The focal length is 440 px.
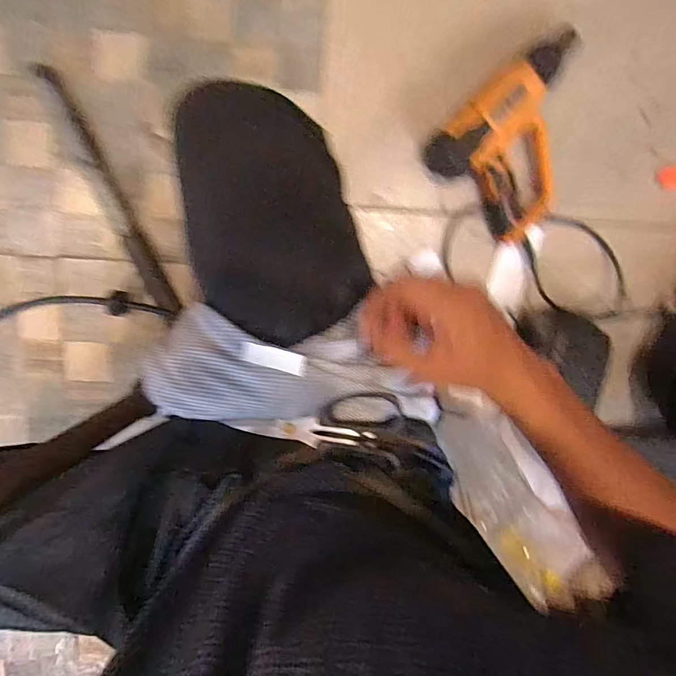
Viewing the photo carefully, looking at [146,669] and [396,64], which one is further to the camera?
[396,64]

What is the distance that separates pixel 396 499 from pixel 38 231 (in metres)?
0.670

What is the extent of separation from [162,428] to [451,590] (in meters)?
0.330

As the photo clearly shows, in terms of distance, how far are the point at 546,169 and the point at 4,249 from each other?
82.6 cm

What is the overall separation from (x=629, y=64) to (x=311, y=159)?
1.779 ft

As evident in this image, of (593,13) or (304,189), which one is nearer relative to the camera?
(304,189)

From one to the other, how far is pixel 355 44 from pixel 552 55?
28.0 cm

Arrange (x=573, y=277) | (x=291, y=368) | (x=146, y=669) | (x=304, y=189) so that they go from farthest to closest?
(x=573, y=277)
(x=304, y=189)
(x=291, y=368)
(x=146, y=669)

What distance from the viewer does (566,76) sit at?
651 millimetres

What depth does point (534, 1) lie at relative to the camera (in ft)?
2.108

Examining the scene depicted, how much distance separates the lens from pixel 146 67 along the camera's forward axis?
2.037 ft

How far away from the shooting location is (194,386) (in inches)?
16.68

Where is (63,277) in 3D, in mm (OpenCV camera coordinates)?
(-427, -95, 681)

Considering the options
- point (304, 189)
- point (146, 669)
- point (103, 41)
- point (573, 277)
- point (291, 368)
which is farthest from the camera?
point (573, 277)

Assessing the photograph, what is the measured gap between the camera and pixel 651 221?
69.1 cm

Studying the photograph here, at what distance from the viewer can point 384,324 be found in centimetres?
32.8

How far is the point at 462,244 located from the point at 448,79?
9.73 inches

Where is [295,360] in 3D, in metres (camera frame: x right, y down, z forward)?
(-0.037, 0.020, 0.389)

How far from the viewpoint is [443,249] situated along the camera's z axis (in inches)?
27.77

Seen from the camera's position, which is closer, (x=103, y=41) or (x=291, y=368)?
(x=291, y=368)

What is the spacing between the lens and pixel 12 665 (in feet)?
2.604

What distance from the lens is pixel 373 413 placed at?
401 millimetres

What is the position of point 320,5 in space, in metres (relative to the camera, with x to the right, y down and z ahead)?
(-0.026, -0.480, 0.633)
